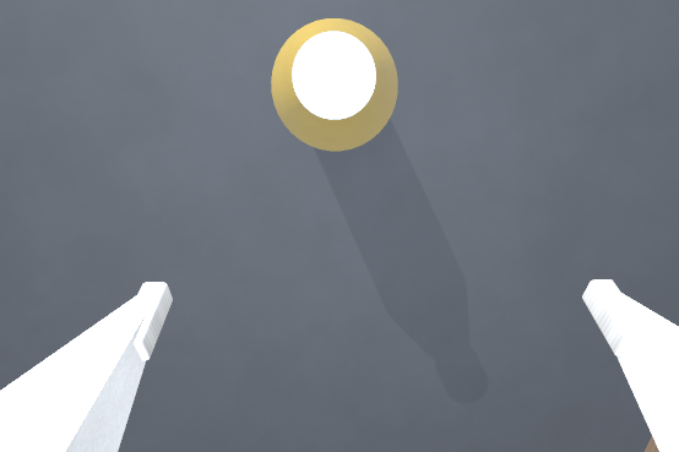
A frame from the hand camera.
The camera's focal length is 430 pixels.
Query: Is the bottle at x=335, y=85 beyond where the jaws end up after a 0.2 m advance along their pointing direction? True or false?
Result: False.
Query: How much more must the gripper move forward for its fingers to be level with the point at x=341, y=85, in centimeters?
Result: 7.6
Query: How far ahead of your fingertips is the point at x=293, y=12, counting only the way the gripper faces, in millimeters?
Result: 262
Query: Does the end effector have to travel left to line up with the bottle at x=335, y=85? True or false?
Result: True.
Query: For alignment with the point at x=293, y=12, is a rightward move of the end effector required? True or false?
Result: False.
